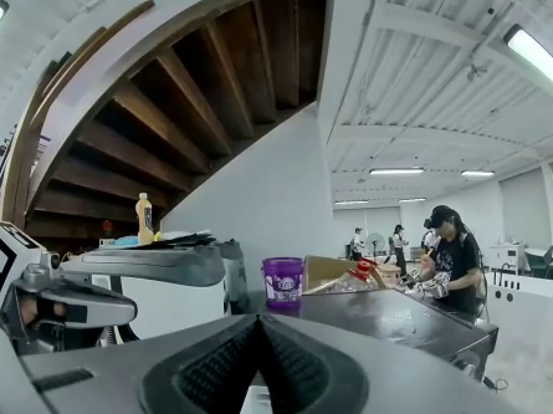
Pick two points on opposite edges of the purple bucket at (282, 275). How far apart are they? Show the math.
Actual span ≈ 13.3 cm
Opposite edges: (265, 282), (301, 282)
Span in pixels = 301 - 265 = 36 px
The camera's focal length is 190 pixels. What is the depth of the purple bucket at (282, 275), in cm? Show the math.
Depth = focal length * actual span / span in pixels = 190 * 13.3 / 36 = 70.2 cm
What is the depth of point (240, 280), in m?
1.418
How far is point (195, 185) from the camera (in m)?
1.795
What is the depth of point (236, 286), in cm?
135.9
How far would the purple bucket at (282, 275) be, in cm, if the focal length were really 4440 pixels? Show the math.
Depth = focal length * actual span / span in pixels = 4440 * 13.3 / 36 = 1640.3 cm
